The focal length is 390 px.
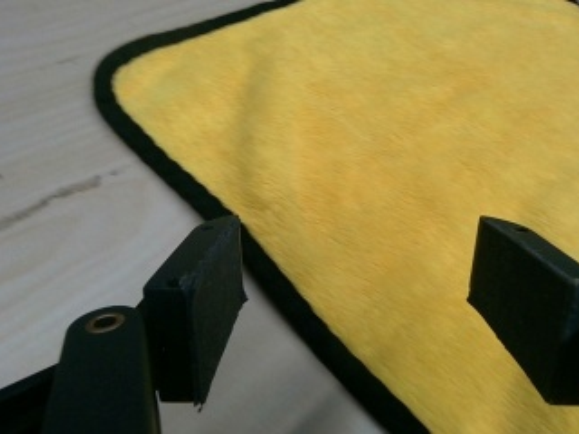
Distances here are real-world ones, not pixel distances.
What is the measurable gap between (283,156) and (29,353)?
0.409ft

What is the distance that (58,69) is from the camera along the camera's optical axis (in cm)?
21.2

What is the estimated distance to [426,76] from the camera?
0.784 ft

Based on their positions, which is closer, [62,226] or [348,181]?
[62,226]

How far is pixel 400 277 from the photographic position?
16.2cm

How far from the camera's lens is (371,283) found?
15.9cm

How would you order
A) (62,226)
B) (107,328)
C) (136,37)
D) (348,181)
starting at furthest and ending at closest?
1. (136,37)
2. (348,181)
3. (62,226)
4. (107,328)

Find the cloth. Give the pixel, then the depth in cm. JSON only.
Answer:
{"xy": [411, 152], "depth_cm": 20.3}

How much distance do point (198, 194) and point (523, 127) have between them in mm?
190

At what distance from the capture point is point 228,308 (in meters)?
0.089

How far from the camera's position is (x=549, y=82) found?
25.0 centimetres

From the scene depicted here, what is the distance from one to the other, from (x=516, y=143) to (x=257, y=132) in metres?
0.147

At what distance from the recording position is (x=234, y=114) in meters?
0.205

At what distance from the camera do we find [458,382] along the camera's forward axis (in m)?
0.140

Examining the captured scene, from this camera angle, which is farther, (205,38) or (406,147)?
(205,38)

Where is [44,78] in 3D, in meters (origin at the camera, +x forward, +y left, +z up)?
(0.207, 0.122, 0.069)

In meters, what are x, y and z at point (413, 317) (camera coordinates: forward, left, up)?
(0.152, -0.049, -0.040)

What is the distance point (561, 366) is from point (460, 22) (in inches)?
11.11
